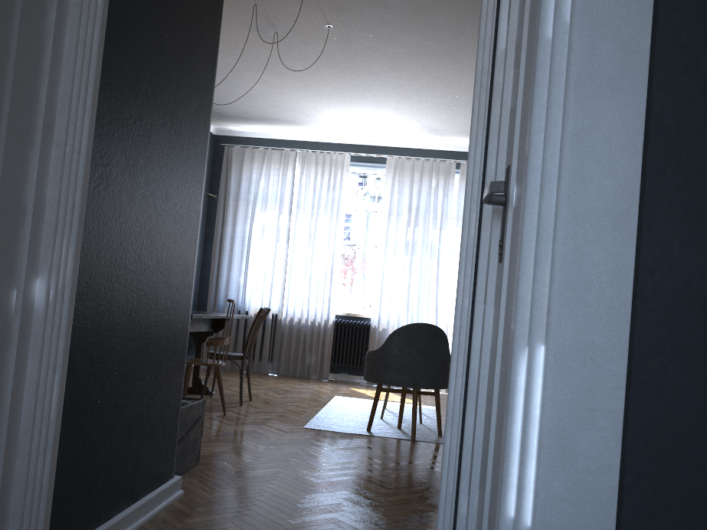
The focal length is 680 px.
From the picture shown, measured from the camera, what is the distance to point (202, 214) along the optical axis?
8527 millimetres

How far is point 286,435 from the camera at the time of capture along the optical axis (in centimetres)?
439

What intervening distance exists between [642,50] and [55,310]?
149 centimetres

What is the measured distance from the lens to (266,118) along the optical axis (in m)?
7.94

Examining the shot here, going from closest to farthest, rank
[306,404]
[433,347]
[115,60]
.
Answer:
[115,60]
[433,347]
[306,404]

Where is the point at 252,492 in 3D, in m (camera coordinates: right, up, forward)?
(-0.45, -1.00, 2.98)

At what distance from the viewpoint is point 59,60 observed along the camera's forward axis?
5.60 feet

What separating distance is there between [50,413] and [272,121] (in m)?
6.68

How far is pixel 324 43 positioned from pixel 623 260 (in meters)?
5.27

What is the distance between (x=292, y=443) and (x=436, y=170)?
4.85 m

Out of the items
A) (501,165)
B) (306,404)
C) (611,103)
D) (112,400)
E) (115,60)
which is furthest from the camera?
(306,404)

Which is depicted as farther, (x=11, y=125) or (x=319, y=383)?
(x=319, y=383)

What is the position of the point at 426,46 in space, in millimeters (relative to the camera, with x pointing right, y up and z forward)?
(578, 1739, 5450)

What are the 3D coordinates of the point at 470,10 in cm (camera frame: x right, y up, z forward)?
(81, 177, 477)

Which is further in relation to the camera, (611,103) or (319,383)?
(319,383)

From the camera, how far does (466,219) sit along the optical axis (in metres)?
1.64

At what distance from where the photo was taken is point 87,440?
2013mm

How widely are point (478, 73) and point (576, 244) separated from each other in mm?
1110

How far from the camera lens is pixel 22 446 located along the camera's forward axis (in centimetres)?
165

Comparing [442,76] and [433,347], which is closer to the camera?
[433,347]

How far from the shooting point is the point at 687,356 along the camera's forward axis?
2.18ft

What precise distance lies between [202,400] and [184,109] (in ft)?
4.90

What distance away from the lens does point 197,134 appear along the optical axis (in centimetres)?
276
